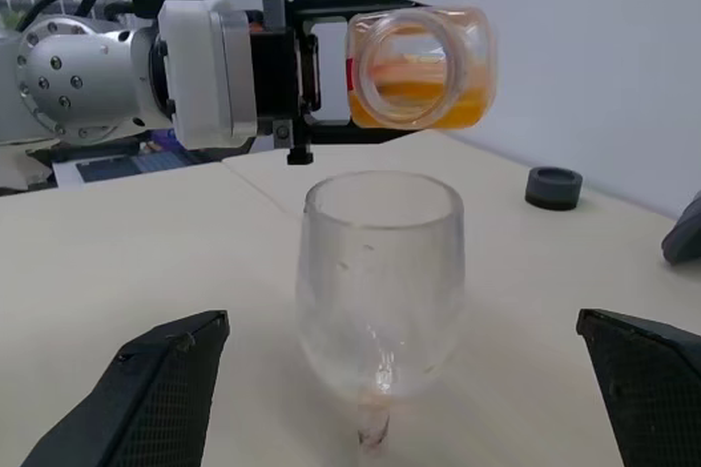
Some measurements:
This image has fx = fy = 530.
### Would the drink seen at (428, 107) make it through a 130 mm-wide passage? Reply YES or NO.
YES

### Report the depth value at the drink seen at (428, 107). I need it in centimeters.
18.9 cm

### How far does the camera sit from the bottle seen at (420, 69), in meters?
0.186 m

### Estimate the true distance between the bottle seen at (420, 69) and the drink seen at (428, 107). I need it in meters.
0.013 m

